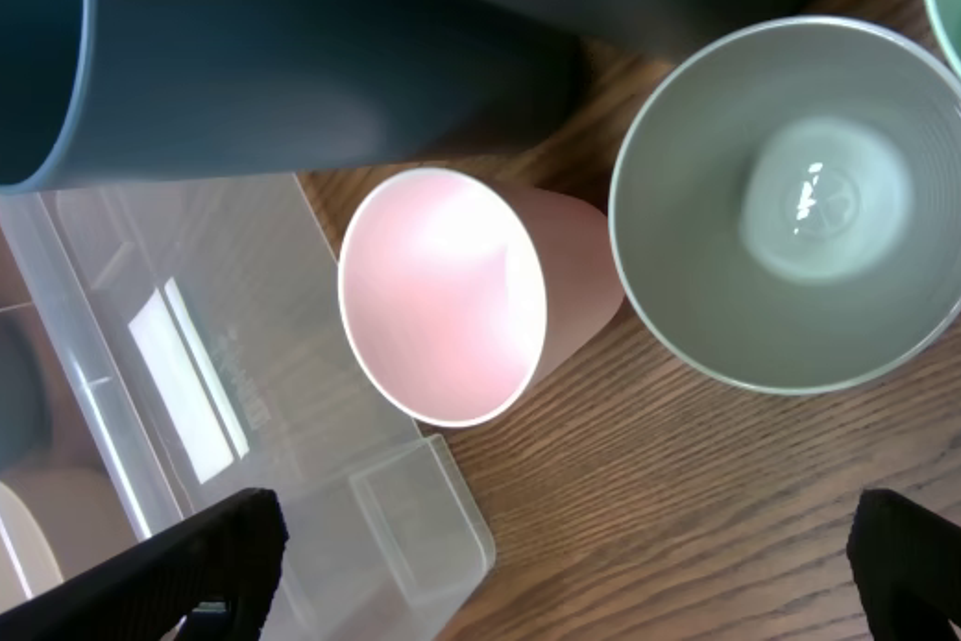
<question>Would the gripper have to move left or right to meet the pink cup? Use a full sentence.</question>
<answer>For alignment with the pink cup, the direction of travel is left.</answer>
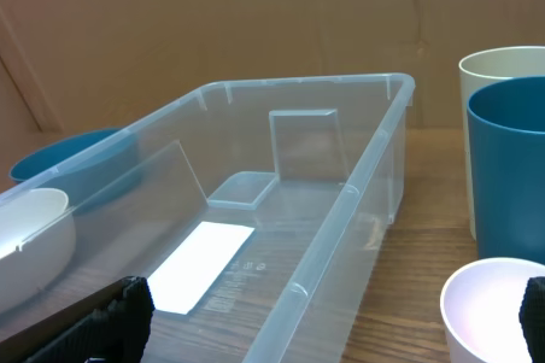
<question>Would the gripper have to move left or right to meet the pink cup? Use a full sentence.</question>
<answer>For alignment with the pink cup, the direction of travel is right.</answer>
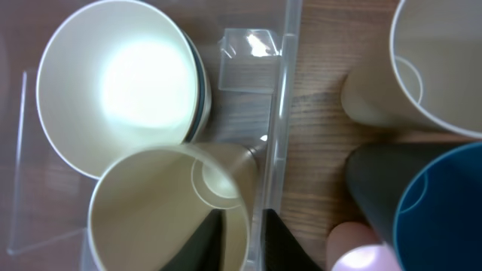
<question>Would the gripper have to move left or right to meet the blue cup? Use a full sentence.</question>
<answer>For alignment with the blue cup, the direction of travel is right.</answer>
